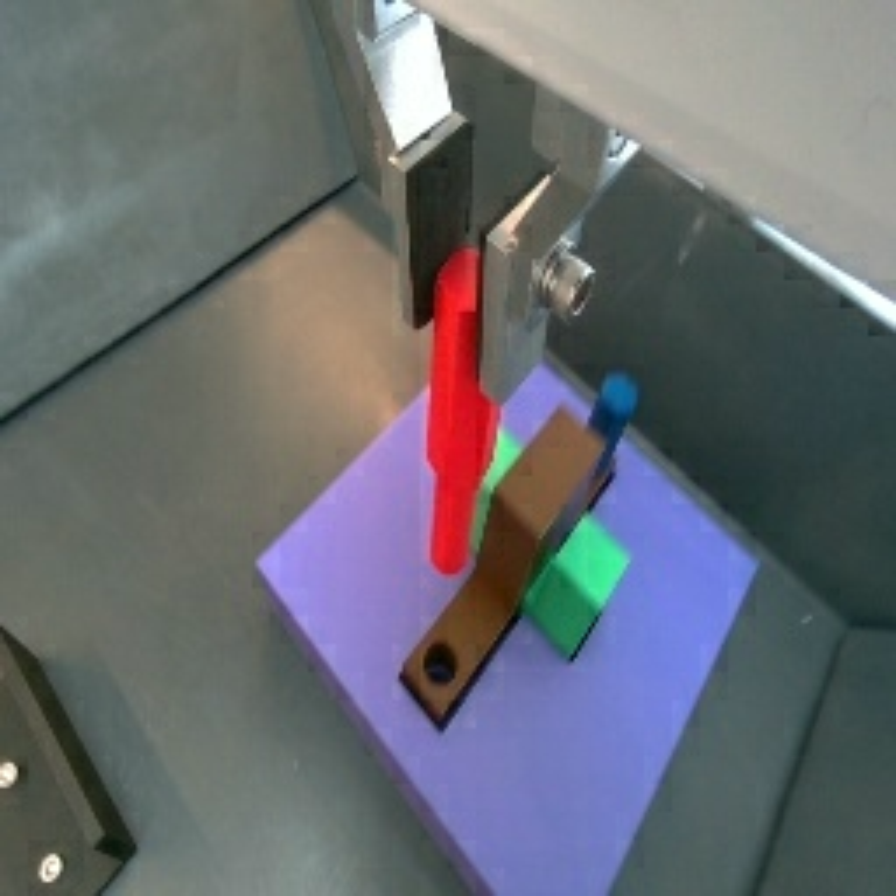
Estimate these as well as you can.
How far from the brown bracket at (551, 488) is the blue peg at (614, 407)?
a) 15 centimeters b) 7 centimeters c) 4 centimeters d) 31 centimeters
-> b)
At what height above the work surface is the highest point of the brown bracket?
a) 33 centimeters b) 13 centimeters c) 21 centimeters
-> b)
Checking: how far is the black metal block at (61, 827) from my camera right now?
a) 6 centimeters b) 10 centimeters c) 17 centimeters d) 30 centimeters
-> d)
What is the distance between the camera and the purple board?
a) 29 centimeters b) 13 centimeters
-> a)
